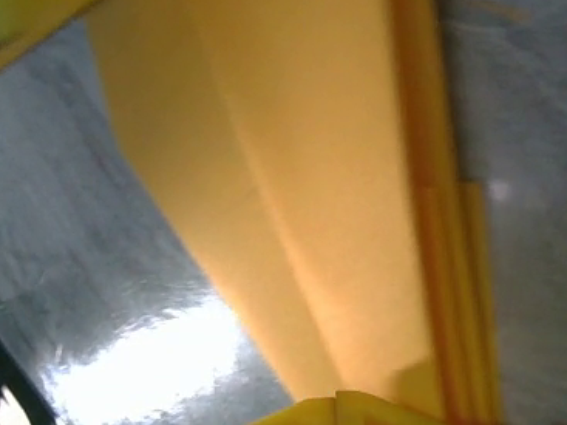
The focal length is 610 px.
the point at 196,176 camera distance: 5 inches
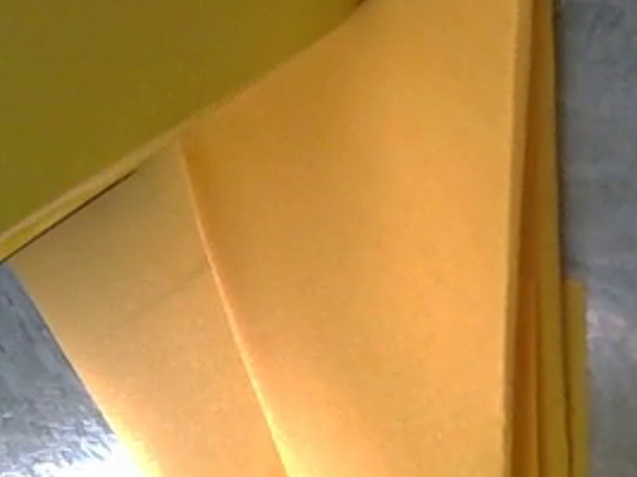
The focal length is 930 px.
the point at 330,265 camera distance: 3 inches
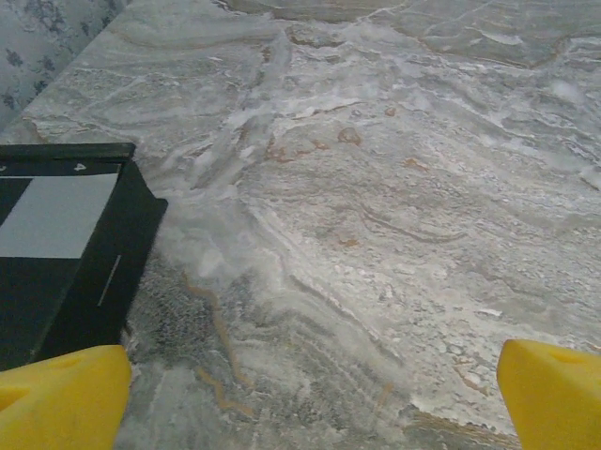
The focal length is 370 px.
the point at 550,338 camera distance: 6 inches
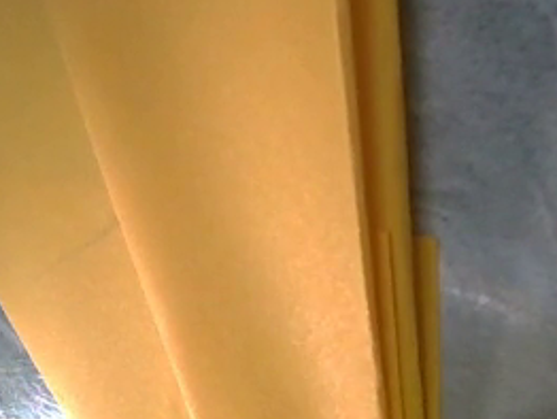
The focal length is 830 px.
the point at 511,96 camera distance: 2 inches
